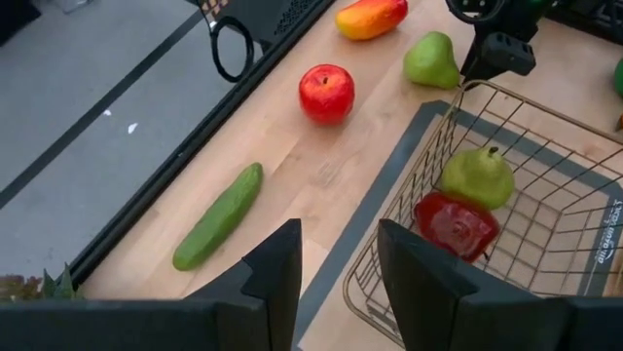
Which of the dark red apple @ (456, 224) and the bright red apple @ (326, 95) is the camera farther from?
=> The bright red apple.
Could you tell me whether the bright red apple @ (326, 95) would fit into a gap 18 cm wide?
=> yes
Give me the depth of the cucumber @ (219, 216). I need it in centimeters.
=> 39.2 cm, roughly.
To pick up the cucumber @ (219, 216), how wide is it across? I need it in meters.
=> 0.043 m, roughly.
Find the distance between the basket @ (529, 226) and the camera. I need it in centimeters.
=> Close to 40.0 cm.
